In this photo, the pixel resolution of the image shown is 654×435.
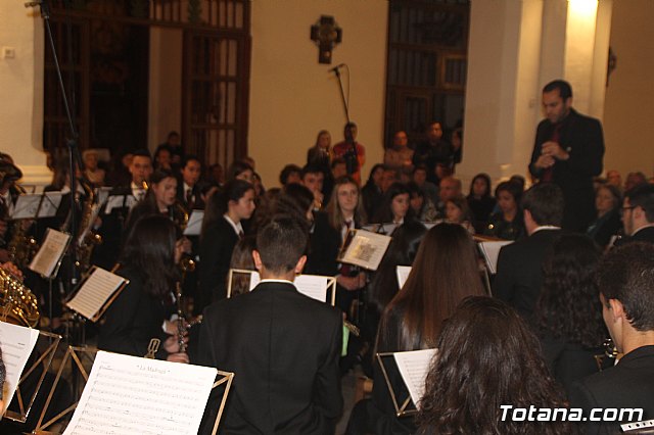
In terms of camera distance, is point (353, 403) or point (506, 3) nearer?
point (353, 403)

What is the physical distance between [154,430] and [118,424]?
13 centimetres

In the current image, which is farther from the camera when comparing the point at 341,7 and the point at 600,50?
the point at 341,7

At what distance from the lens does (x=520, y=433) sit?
6.97ft

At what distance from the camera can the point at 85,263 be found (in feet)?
22.6

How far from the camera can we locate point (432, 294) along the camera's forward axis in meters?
3.64

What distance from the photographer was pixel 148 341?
437 centimetres

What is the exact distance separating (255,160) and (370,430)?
9.18 metres

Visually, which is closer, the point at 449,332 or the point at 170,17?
the point at 449,332

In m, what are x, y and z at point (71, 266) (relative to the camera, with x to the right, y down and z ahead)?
(-1.76, 0.33, 6.11)

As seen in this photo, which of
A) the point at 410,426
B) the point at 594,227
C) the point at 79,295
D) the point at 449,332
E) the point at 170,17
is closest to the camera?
the point at 449,332

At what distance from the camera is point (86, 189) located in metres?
7.22

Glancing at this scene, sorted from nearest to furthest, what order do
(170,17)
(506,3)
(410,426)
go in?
(410,426)
(506,3)
(170,17)

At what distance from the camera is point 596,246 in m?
3.96

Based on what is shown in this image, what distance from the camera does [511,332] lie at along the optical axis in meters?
2.17

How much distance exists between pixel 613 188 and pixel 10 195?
507cm

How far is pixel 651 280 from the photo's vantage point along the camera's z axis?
7.68 feet

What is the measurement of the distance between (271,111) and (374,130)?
70.0 inches

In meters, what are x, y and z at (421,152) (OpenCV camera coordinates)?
(1.38, -0.95, 12.96)

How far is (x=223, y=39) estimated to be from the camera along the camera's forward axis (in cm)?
1234

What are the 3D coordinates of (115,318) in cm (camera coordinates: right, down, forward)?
(-104, 49, 435)

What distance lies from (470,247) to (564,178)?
2.79 metres

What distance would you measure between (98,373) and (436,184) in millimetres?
9729
